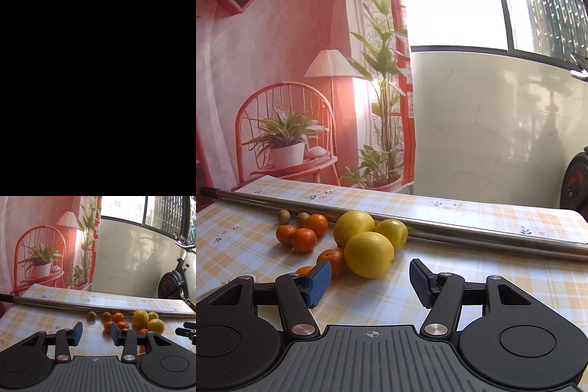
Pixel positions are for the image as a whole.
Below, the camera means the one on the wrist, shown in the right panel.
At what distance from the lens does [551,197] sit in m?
1.214

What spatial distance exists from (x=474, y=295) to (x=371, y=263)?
0.172m

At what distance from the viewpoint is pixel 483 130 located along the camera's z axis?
4.029ft

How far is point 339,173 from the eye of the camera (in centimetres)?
98.6

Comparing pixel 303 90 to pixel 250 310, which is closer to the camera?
pixel 250 310

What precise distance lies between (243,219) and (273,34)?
692 mm

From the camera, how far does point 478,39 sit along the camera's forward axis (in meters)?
1.109

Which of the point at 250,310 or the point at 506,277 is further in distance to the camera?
the point at 506,277

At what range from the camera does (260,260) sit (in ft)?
0.947

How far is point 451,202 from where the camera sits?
456mm

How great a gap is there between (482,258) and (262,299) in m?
0.280

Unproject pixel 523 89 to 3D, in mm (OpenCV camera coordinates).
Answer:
(783, -629, 1052)

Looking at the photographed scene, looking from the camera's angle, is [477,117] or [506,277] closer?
[506,277]

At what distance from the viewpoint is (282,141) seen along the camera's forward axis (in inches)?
29.94

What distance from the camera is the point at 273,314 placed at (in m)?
0.188

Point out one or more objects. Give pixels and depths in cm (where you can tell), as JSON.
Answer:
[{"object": "tangerine", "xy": [332, 261]}, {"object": "long steel pole", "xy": [441, 226], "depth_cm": 31.7}]

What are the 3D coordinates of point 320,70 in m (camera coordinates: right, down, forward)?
(-0.272, -0.505, 0.767)

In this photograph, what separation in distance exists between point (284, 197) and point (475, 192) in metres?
1.193
